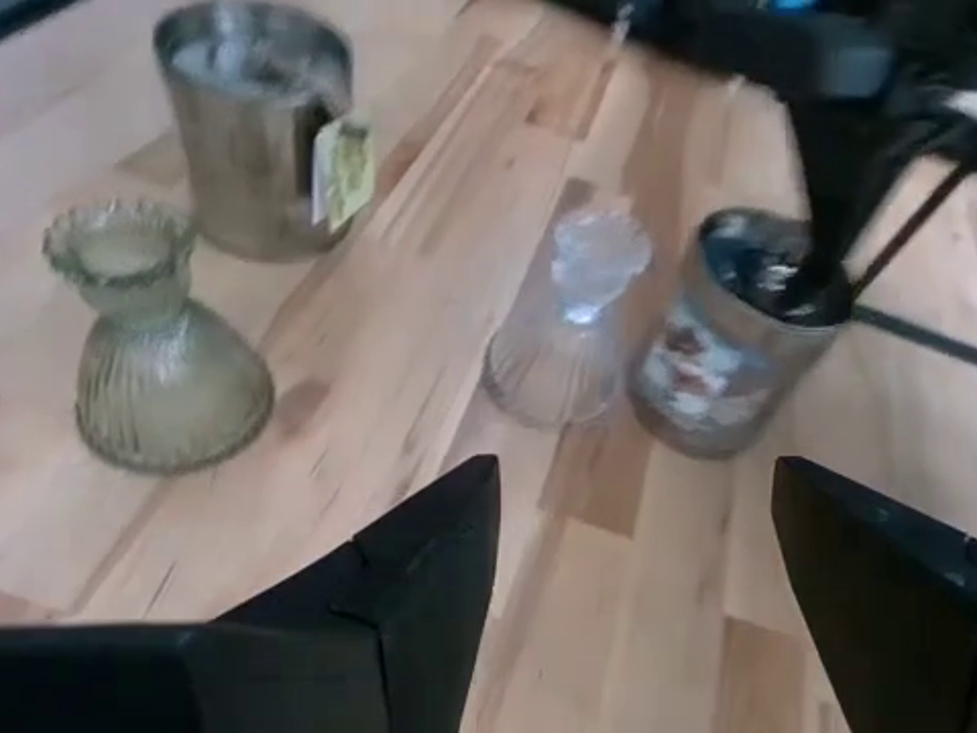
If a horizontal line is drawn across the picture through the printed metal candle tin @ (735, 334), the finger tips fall below it.
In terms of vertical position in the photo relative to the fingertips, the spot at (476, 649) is further down.
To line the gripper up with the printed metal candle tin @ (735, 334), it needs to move 0.05 metres right.
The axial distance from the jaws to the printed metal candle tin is 0.16 metres.
